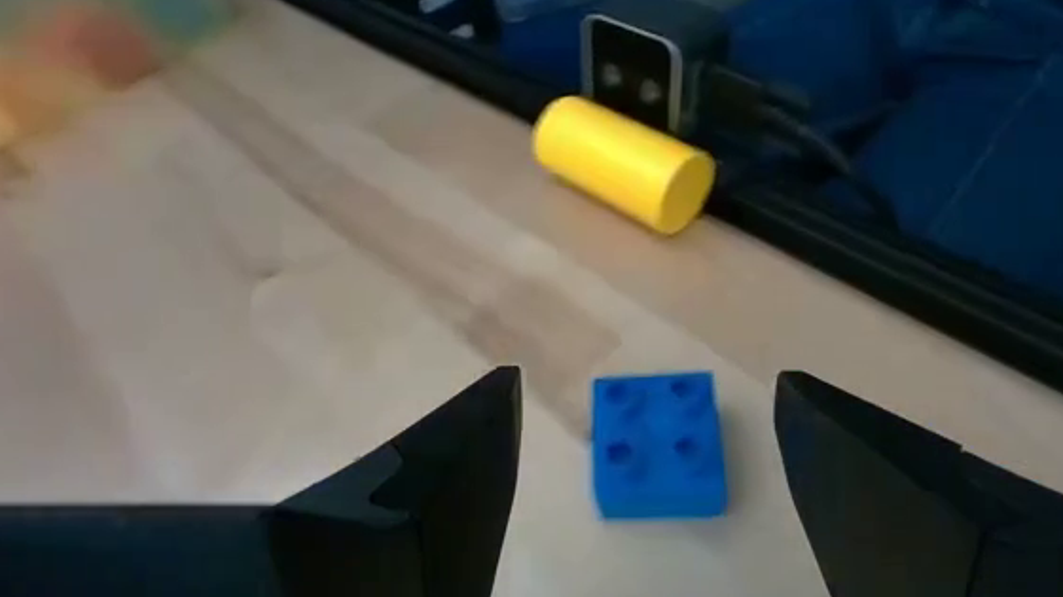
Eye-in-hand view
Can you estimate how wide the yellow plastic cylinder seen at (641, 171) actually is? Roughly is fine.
0.03 metres.
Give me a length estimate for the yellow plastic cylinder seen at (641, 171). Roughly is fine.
0.07 metres.
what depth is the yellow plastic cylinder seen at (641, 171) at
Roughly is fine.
0.20 metres.
